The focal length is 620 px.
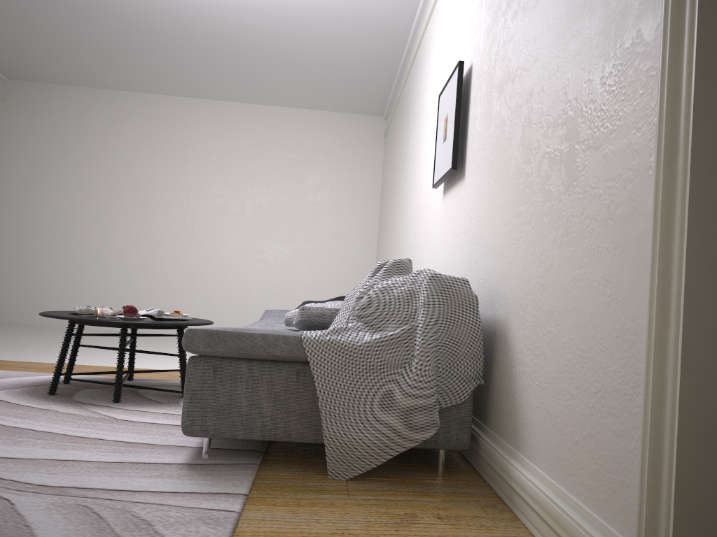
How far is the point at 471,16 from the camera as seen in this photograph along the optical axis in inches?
131

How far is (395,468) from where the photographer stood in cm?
239

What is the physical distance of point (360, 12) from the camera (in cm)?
557

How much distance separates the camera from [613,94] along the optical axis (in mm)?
1527

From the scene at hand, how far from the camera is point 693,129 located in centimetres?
117

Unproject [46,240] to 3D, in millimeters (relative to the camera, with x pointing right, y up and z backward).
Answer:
(-4439, 374, -8177)

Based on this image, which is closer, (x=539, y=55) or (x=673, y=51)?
(x=673, y=51)

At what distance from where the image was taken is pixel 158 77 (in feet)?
25.3

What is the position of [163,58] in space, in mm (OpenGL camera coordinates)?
(-2496, 2396, -7040)

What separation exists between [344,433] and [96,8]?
5431mm

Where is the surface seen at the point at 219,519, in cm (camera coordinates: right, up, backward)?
(-45, -69, -170)

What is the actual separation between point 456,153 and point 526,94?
3.18 ft

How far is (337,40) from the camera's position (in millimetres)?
6196

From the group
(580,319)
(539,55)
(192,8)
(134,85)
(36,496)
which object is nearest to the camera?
(580,319)

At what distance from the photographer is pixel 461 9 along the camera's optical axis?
144 inches

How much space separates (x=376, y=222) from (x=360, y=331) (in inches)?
249

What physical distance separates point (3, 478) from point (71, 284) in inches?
273

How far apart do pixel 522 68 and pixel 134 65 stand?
6326 millimetres

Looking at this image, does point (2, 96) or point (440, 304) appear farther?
point (2, 96)

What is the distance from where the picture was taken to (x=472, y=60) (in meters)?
3.21

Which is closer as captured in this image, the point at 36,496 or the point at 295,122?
the point at 36,496

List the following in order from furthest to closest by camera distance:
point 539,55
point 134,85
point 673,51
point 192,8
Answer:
point 134,85
point 192,8
point 539,55
point 673,51

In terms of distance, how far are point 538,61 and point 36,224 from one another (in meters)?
7.90
